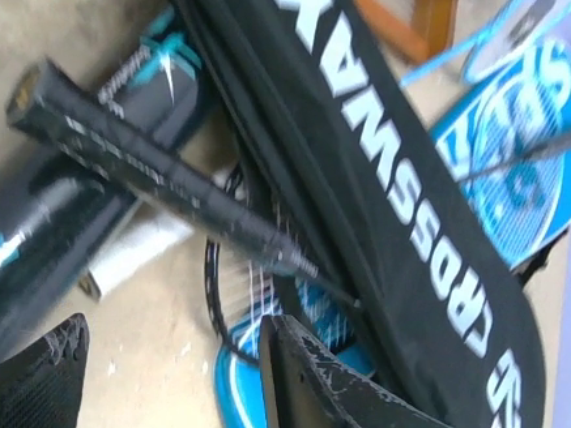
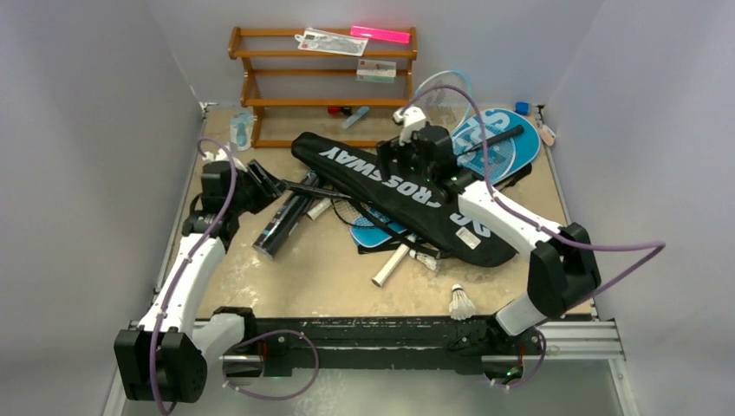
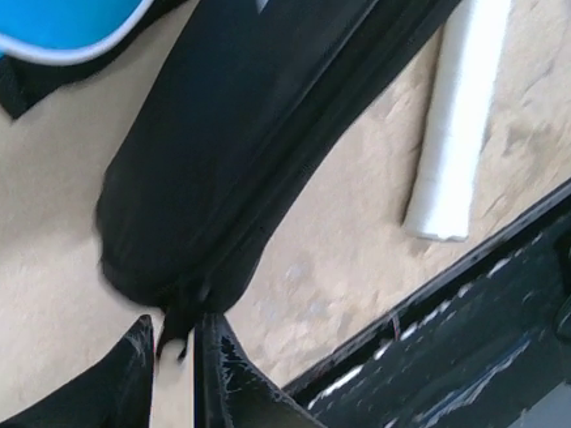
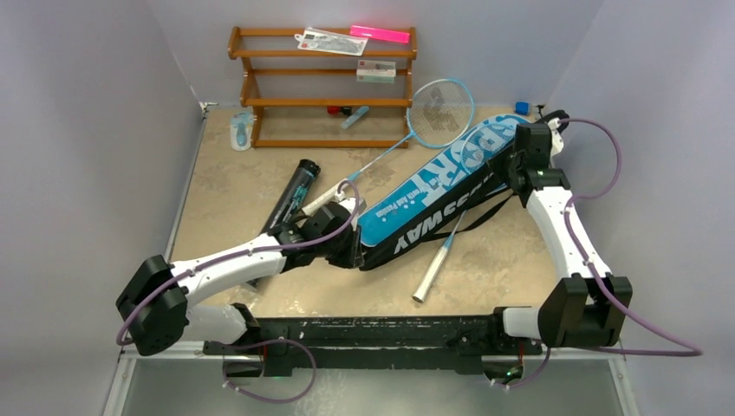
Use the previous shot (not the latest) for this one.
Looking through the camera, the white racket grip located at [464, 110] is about 27 cm away.
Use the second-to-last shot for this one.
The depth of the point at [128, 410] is 8 cm.
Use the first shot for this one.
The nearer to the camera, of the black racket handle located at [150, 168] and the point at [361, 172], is the black racket handle located at [150, 168].
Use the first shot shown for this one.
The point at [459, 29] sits 62 cm from the camera.
